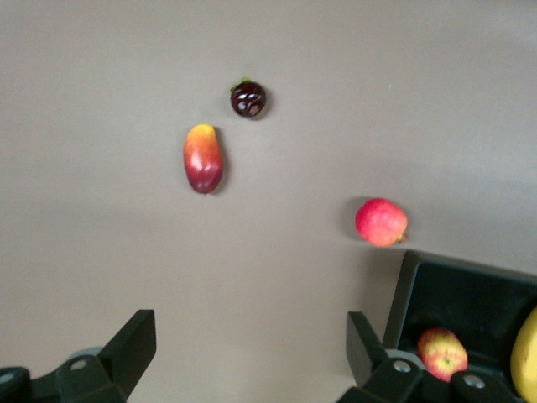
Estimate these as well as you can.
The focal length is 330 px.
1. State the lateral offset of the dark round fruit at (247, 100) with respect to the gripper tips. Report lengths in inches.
1.1 in to the left
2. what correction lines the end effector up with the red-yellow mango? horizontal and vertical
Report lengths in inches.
4.2 in to the left, 4.3 in up
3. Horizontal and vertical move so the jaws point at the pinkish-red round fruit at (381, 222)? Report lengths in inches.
7.0 in to the right, 0.3 in up
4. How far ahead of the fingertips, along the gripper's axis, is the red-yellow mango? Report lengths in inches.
about 15.6 in
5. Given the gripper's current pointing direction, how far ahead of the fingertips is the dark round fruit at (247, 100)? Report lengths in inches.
about 15.2 in
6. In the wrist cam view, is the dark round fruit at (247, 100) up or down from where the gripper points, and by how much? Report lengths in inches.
7.9 in up
